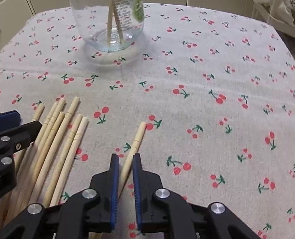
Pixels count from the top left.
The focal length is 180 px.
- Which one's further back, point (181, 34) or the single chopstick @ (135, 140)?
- Point (181, 34)
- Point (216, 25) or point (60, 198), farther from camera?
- Point (216, 25)
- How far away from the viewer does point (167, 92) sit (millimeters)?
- 169mm
